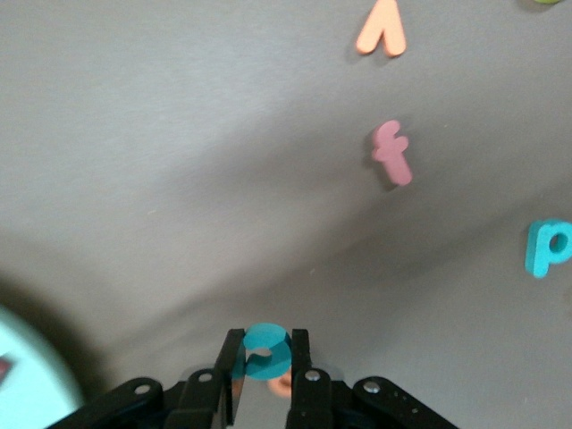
- which nearer the point at (150, 411) vs the point at (57, 186): point at (150, 411)
- which nearer the point at (533, 149) vs the point at (384, 22): point at (384, 22)
- depth at the point at (540, 157) (centimeters): 18.4
- the point at (334, 148) depth from viewpoint (centimeters): 17.8
- range to the point at (383, 77) (centimeters): 17.0
- 3D distance between the point at (150, 411) and the point at (533, 149) (centimeters): 21.2
